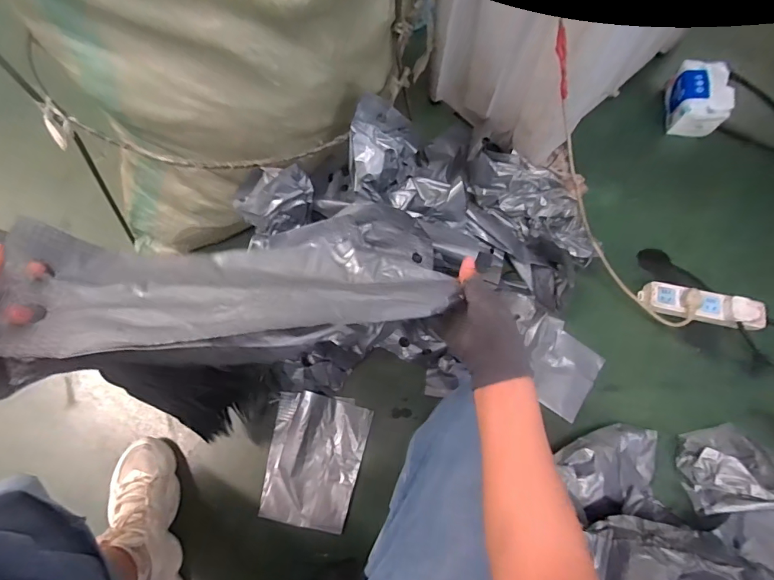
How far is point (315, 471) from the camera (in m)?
0.744
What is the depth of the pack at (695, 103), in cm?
95.0
